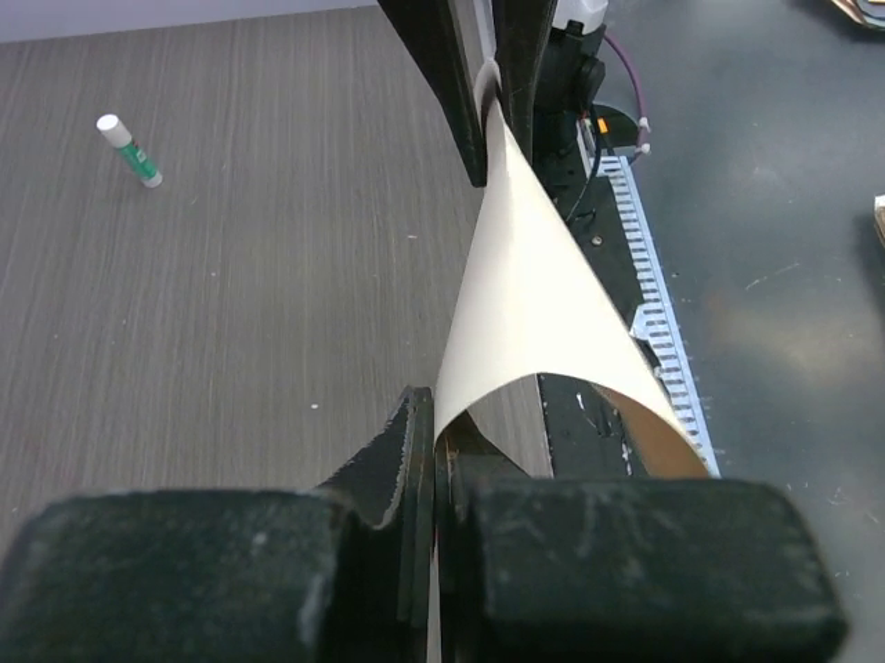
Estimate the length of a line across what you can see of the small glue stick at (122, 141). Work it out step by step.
Real size: about 8.2 cm
Opposite edges: (102, 116), (158, 184)
Size in the image = sqrt((158 - 102)^2 + (184 - 116)^2) = 88 px
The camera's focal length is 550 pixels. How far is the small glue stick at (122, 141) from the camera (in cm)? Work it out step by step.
Depth = focal length * real size / size in the image = 550 * 8.2 / 88 = 51.2 cm
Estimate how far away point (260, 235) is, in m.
0.534
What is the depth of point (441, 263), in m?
0.512
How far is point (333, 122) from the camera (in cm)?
59.2
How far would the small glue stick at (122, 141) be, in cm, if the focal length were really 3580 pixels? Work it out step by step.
Depth = focal length * real size / size in the image = 3580 * 8.2 / 88 = 333.6 cm
